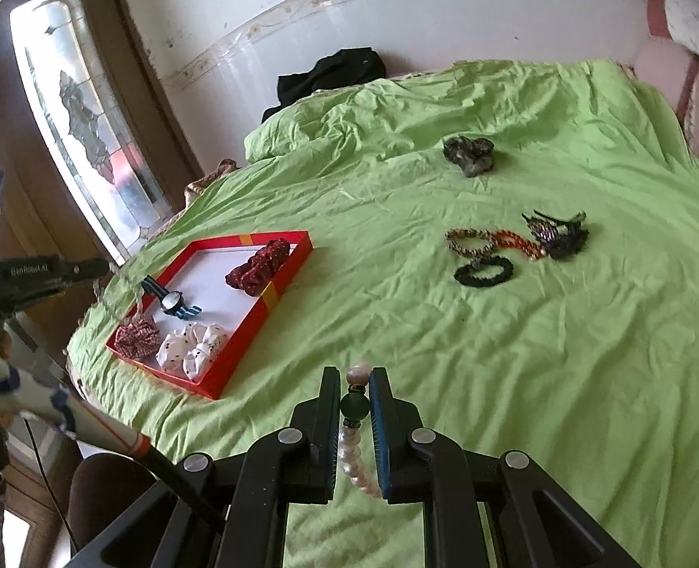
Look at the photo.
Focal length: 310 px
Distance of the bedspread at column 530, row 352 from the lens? 21.8 cm
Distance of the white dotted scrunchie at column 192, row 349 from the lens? 29.2 cm
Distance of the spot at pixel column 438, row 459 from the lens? 6.1 cm
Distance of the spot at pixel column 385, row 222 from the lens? 43.9 cm
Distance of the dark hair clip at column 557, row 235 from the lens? 28.9 cm
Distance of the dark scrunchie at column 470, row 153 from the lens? 46.7 cm
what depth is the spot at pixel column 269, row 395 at 25.7 cm
